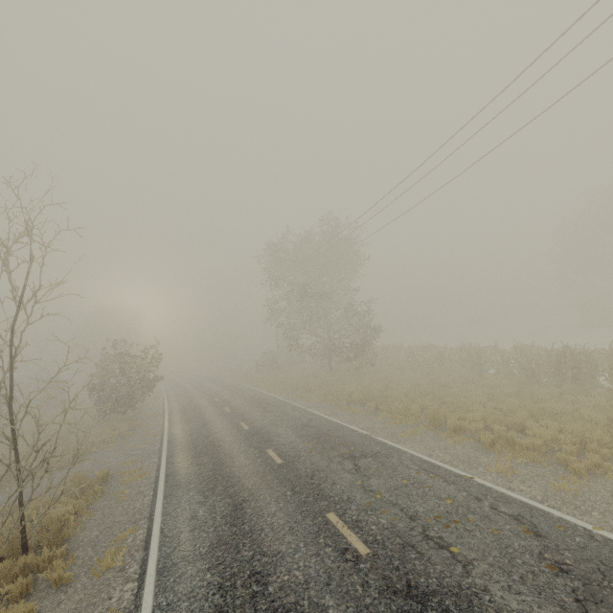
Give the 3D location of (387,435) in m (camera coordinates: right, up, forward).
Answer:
(3.08, -4.90, 11.66)

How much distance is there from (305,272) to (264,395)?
11.5 meters

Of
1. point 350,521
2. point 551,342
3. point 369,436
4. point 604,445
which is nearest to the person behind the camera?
point 350,521

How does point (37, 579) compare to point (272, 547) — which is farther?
point (37, 579)

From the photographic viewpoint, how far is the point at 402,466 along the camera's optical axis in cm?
858

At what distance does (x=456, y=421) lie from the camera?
10914 millimetres

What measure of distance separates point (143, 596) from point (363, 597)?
398 cm

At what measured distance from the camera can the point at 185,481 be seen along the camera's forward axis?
32.7 feet

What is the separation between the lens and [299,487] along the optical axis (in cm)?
823

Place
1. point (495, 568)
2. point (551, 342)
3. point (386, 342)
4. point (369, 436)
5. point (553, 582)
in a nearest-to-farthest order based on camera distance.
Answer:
1. point (553, 582)
2. point (495, 568)
3. point (369, 436)
4. point (551, 342)
5. point (386, 342)

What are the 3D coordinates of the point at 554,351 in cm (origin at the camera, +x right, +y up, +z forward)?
(1288, -232, 1595)

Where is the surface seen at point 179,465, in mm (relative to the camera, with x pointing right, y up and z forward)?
(-4739, -5955, 11445)

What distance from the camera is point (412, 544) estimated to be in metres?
5.52

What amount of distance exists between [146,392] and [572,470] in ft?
77.9

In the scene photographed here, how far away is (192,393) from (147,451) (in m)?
16.2

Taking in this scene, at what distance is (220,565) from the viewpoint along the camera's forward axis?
5.83 metres

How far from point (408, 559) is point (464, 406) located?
339 inches

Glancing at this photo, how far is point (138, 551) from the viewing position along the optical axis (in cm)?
700

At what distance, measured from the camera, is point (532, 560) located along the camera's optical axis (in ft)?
15.8

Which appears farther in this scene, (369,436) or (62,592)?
(369,436)

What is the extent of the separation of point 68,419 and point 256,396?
678 inches

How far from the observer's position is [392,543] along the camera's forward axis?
5613 mm

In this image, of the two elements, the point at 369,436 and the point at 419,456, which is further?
the point at 369,436
